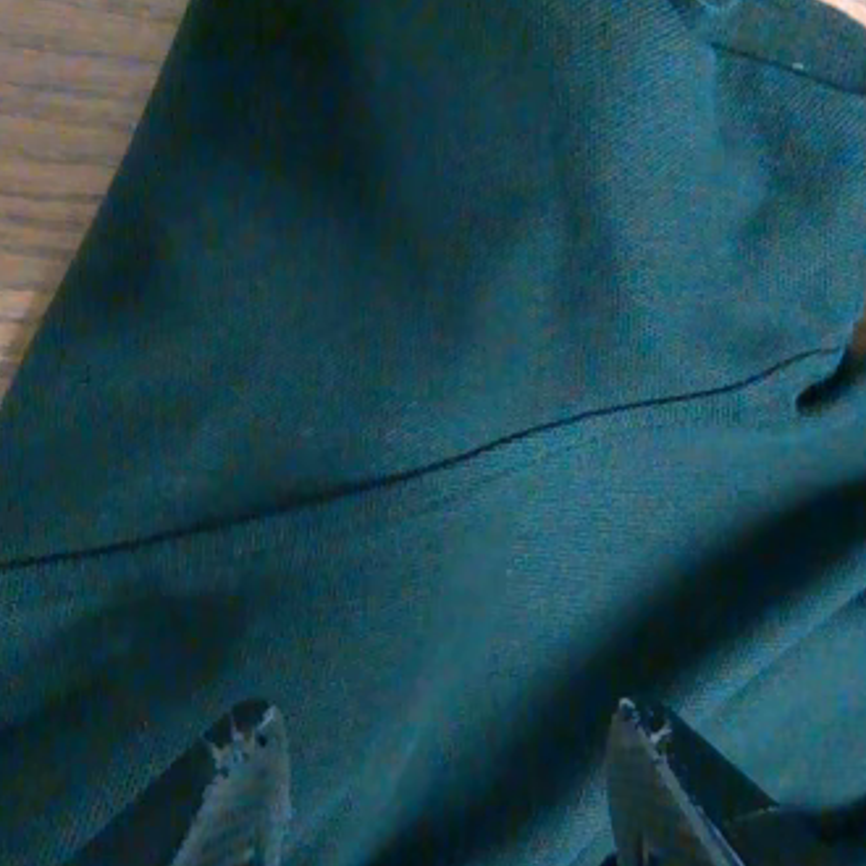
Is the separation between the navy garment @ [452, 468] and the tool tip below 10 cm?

yes

